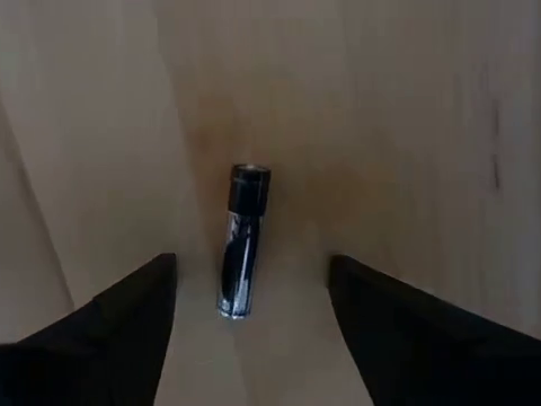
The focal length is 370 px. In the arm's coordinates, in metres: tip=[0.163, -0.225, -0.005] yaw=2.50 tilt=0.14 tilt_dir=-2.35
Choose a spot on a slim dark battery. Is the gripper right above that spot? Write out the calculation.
Slim dark battery: at (242, 239)
Going straight down, the gripper lands at: (251, 270)
Error right in the picture ~ -0.003 m
Error up in the picture ~ 0.011 m
Picture right, in the arm's axes = (cos(yaw), sin(yaw)) = (cos(2.50), sin(2.50)) = (-0.801, 0.598)
Picture up, in the arm's axes = (-sin(yaw), cos(yaw)) = (-0.598, -0.801)
Move = error right * picture right + error up * picture up = -0.003 * (-0.801, 0.598) + 0.011 * (-0.598, -0.801) = (-0.004, -0.011) m
Target = tip + move = (0.163, -0.225) + (-0.004, -0.011) = (0.159, -0.236) m
Distance to move = sqrt((-0.004)**2 + (-0.011)**2) = 0.012 m
Lined up (within 0.02 m)? 0.012 < 0.02, so yes
